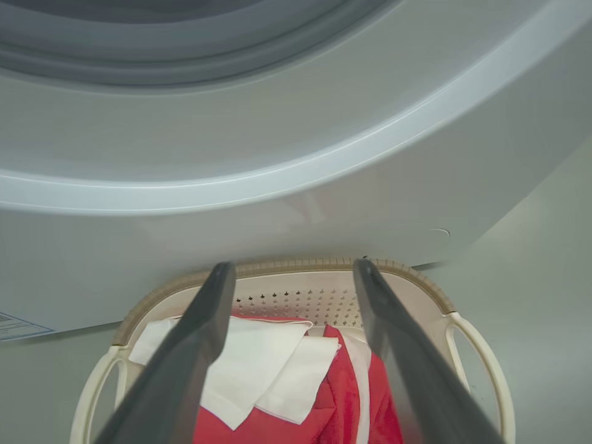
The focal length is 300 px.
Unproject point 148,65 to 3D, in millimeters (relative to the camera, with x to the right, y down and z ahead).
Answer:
(-64, -68, 128)

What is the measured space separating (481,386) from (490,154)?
0.263 meters

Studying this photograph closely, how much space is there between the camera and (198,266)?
0.262m

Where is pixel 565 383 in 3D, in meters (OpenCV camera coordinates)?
(0.305, 0.183, 0.335)

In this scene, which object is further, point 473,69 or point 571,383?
point 571,383

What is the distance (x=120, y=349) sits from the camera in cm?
22.0

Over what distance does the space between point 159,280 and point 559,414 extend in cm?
43.9

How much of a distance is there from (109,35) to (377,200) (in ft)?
0.631

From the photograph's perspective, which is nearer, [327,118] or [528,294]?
[327,118]

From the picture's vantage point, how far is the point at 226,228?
22.1 centimetres

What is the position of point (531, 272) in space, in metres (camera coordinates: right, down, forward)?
(0.318, 0.068, 0.406)

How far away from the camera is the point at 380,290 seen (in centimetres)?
8.4

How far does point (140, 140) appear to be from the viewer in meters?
0.163

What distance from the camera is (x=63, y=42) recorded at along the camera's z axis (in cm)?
11.4

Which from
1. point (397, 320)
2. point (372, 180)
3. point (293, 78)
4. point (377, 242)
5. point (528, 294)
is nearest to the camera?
point (397, 320)

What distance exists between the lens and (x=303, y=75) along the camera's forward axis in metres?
0.151

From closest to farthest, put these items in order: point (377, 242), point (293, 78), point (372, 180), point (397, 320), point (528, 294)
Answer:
1. point (397, 320)
2. point (293, 78)
3. point (372, 180)
4. point (377, 242)
5. point (528, 294)

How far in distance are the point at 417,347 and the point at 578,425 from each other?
0.418 meters

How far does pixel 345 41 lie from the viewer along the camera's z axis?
141mm

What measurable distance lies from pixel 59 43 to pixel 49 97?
2.9 cm

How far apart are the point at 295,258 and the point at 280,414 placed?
0.127 m

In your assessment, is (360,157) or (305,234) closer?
(360,157)

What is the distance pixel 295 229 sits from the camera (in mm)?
245
